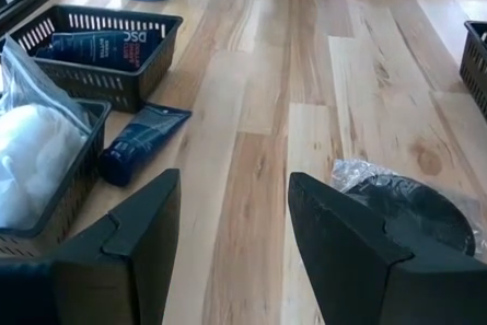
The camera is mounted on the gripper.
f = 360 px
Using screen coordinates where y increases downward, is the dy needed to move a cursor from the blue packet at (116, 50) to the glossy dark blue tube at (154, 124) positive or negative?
positive

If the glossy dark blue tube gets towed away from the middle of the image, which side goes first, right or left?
left

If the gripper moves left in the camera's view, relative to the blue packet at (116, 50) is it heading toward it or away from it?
toward it

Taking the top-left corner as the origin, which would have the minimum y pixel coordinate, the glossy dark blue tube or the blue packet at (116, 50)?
the blue packet

